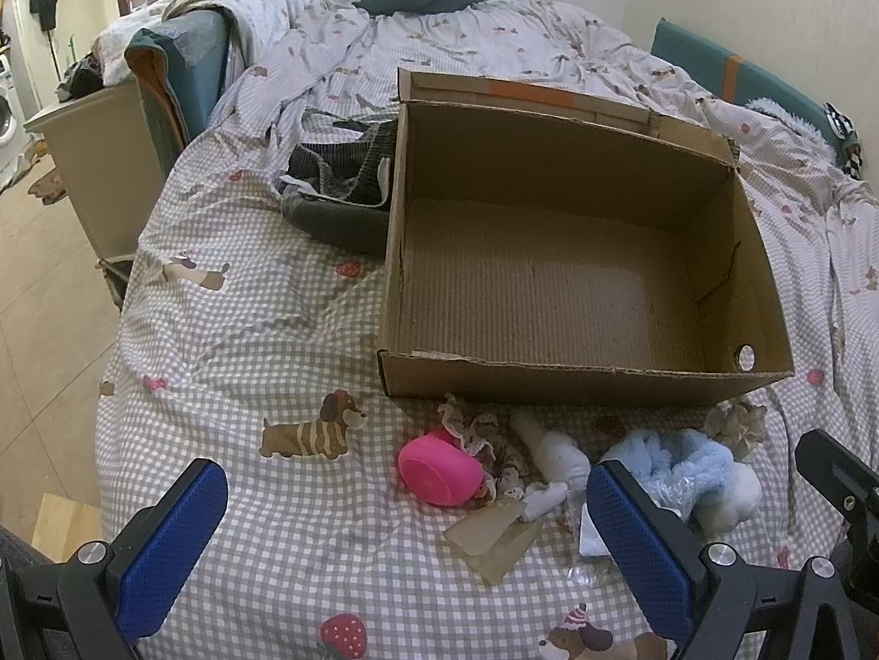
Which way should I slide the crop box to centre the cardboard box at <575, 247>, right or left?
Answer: right
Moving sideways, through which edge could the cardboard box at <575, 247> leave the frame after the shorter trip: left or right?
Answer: right
